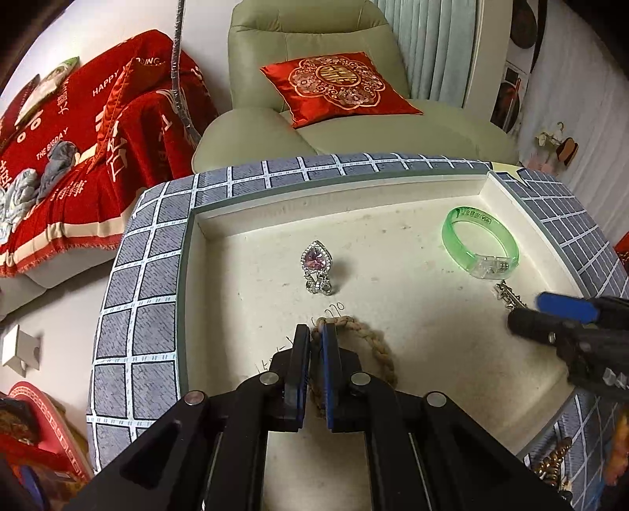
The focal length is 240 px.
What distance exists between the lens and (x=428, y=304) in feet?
0.474

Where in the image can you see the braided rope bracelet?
[375,346]

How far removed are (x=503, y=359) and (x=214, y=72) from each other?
153.5 cm

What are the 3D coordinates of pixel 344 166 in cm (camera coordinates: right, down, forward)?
(2.9, -11.1, 24.7)

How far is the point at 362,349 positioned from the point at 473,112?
4.265 ft

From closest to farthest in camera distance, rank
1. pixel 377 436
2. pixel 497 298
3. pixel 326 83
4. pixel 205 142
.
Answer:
1. pixel 377 436
2. pixel 497 298
3. pixel 205 142
4. pixel 326 83

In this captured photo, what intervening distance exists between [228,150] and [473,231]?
0.435 meters

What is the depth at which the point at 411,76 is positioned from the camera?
830mm

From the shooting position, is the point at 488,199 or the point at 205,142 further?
the point at 205,142

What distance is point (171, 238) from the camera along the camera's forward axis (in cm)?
18.2

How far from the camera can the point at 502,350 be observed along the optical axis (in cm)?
12.1

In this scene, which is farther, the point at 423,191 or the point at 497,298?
the point at 423,191

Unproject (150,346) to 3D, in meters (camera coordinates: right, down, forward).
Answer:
(-0.108, 0.051, 0.125)

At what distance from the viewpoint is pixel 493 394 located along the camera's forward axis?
0.106 metres

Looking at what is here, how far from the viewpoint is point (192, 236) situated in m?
0.147

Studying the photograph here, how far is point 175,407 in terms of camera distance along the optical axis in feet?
0.184

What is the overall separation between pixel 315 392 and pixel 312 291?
0.199 ft

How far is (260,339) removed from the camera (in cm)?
13.3
